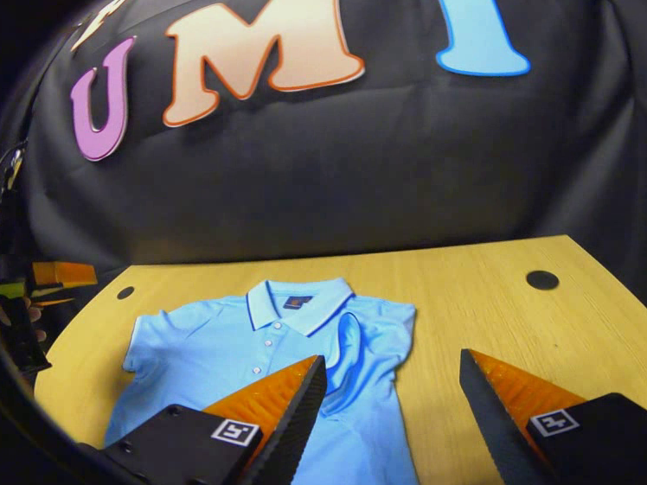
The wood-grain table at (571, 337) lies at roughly 216 mm from the camera.
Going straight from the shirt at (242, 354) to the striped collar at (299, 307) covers 120 mm.
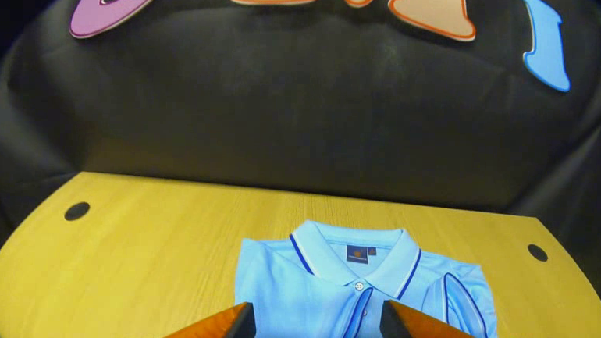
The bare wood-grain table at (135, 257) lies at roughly 237 mm from the camera.
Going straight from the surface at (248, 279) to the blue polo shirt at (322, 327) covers 92 mm.
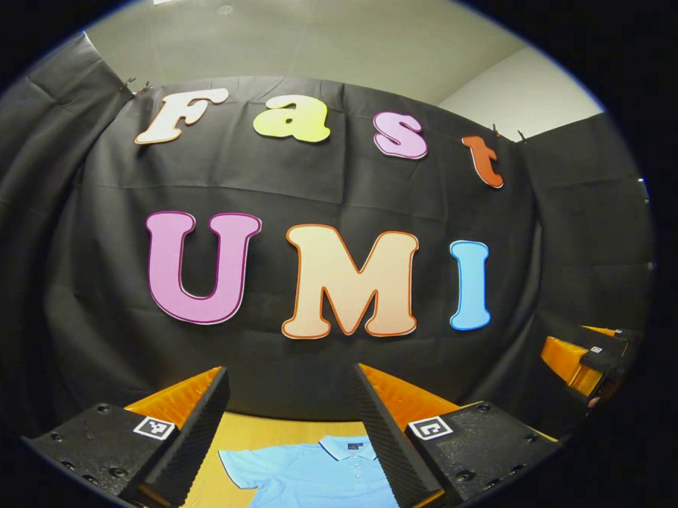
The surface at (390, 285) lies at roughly 588 mm from the camera.
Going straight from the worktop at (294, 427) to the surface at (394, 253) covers 594 mm.
